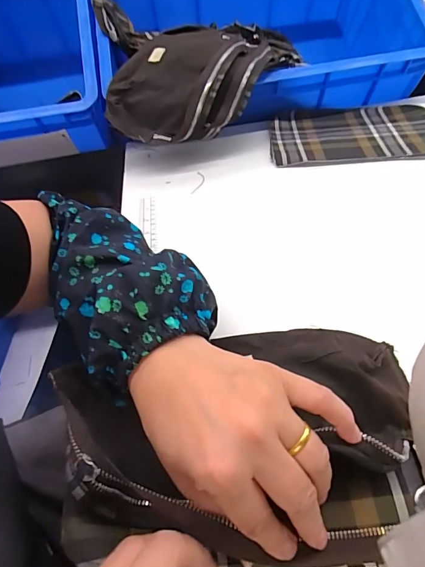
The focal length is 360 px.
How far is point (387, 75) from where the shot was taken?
571mm

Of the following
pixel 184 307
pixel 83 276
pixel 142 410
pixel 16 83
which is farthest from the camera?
pixel 16 83

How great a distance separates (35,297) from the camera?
33.2 cm

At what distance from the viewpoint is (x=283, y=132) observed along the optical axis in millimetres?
548

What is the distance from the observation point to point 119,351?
0.756ft

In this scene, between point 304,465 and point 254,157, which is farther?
point 254,157

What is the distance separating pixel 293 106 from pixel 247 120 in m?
0.080

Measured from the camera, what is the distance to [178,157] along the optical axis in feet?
1.832

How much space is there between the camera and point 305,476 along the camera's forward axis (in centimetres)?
18.8

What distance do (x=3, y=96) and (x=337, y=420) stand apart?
35.33 inches

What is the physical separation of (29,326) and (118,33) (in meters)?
0.587

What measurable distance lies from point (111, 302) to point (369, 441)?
0.592 feet

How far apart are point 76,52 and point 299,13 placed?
47.6 centimetres

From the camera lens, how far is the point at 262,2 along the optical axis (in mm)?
768

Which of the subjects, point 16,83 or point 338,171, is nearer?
point 338,171

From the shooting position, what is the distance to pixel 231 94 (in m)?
0.505

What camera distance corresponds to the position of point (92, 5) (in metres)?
0.557

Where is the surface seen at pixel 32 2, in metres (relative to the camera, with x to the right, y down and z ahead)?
(-0.314, -0.497, 0.667)

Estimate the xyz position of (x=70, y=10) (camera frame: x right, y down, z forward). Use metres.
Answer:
(-0.247, -0.482, 0.663)

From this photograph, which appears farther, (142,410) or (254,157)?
(254,157)

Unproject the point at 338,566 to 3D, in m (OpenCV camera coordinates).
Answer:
(0.075, 0.166, 0.204)

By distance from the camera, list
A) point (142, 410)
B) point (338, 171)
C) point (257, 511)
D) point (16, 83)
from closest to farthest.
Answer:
point (257, 511), point (142, 410), point (338, 171), point (16, 83)

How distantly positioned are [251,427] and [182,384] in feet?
0.162
